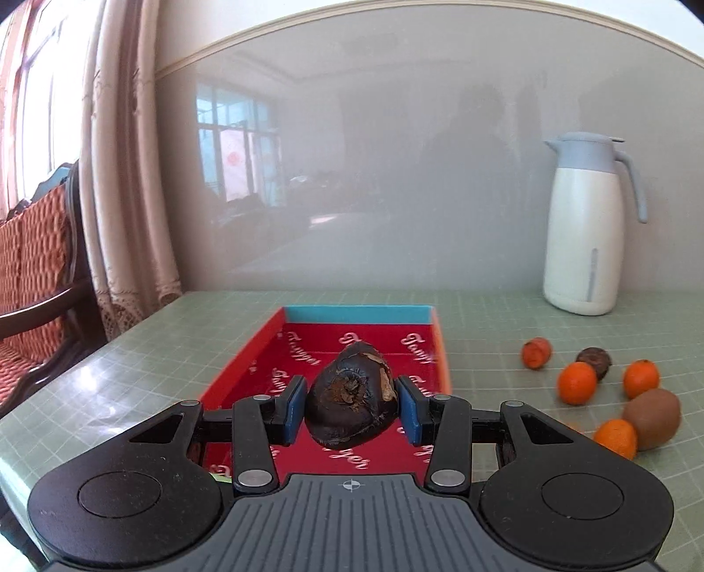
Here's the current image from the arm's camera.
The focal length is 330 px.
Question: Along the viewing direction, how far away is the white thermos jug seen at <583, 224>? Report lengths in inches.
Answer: around 13.9 in

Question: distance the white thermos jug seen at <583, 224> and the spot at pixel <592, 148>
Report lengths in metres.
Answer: around 0.109 m

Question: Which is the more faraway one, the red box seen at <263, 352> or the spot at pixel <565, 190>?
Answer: the spot at pixel <565, 190>

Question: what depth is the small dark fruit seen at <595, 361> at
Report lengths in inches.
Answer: around 9.9 in

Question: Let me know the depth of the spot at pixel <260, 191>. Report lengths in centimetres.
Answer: around 57.0 cm

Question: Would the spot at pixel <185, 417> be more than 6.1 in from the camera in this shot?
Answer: no

